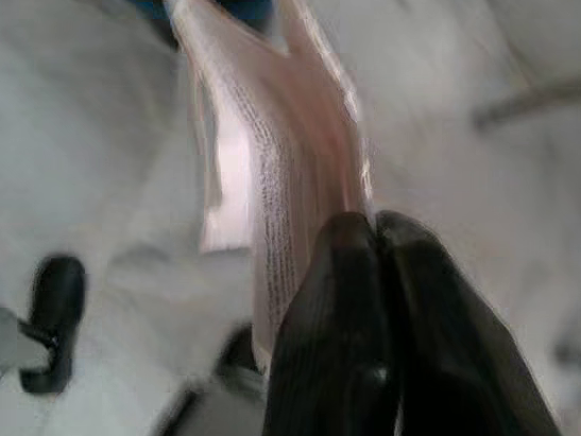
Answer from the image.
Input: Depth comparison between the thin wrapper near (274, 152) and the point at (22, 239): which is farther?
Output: the point at (22, 239)
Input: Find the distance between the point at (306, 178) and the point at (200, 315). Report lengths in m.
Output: 0.541 meters
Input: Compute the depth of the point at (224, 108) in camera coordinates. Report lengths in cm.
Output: 14.0 centimeters
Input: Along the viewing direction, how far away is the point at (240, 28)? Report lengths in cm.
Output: 13.9 centimeters
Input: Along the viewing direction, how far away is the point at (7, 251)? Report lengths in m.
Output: 0.634 meters
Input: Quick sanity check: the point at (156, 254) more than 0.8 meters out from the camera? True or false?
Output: false
